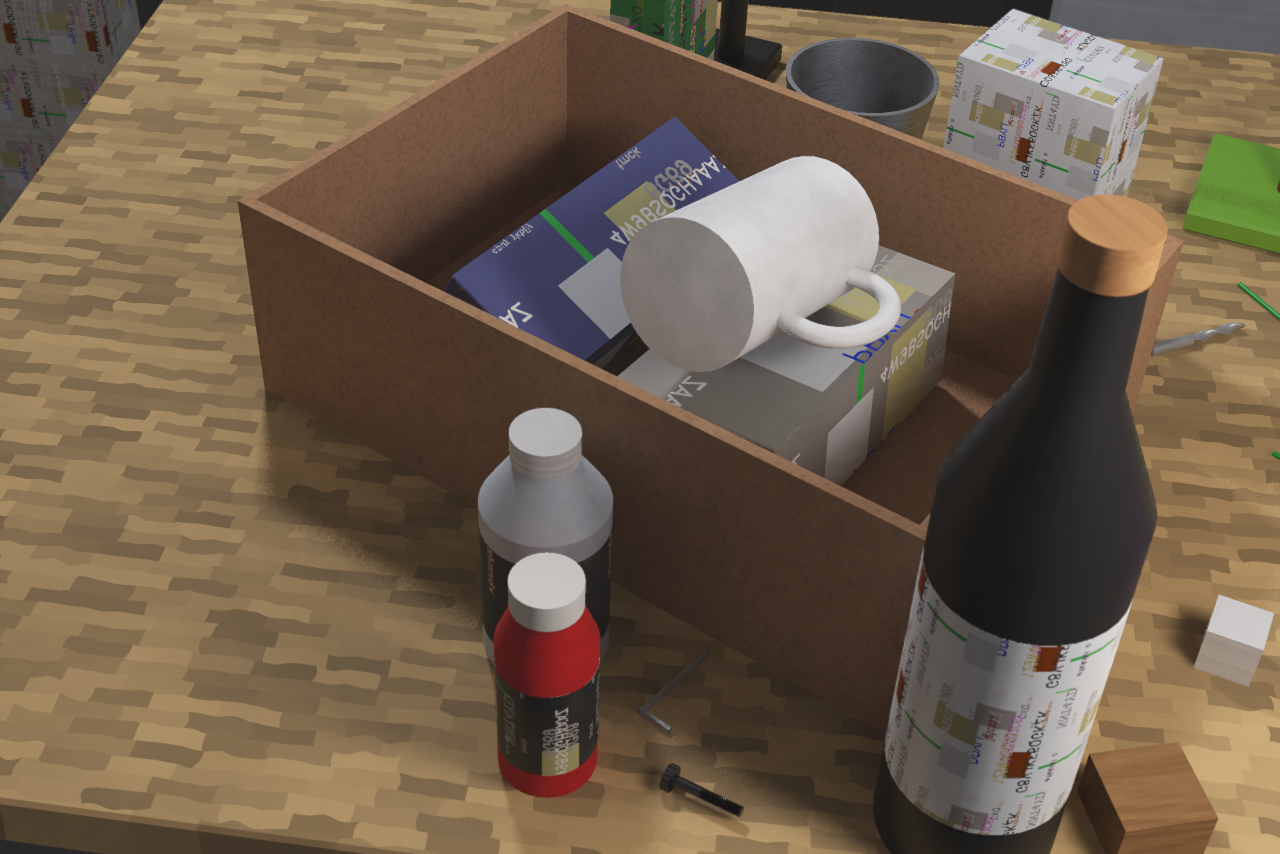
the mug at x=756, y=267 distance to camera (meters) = 0.752
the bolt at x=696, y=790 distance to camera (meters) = 0.720
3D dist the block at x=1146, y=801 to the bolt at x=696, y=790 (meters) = 0.183
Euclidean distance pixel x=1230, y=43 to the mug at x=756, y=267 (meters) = 1.985
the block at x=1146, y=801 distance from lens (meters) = 0.701
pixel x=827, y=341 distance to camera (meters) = 0.768
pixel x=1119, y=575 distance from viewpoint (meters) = 0.582
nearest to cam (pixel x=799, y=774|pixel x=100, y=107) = pixel x=799, y=774
